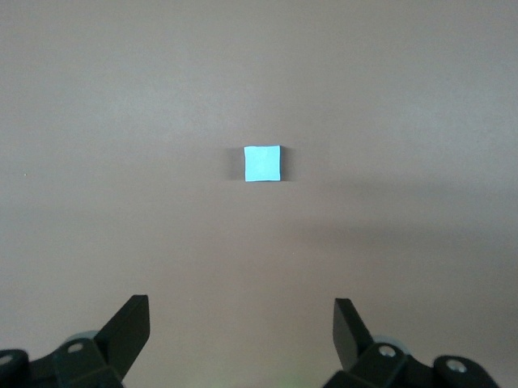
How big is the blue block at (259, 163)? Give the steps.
Real span ≈ 5.8 cm
Edge pixels: (245, 164), (279, 163)
Span in the image = √((279 − 245)² + (164 − 163)²) = 34 px
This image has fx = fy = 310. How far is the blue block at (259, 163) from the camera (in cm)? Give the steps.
Distance = focal length × real span / span in the image = 310 × 5.8 / 34 = 52.9 cm
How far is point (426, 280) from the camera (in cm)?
60.9
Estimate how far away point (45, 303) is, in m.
0.66
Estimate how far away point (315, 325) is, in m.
0.64
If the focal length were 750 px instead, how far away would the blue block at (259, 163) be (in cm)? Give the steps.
Distance = focal length × real span / span in the image = 750 × 5.8 / 34 = 127.9 cm
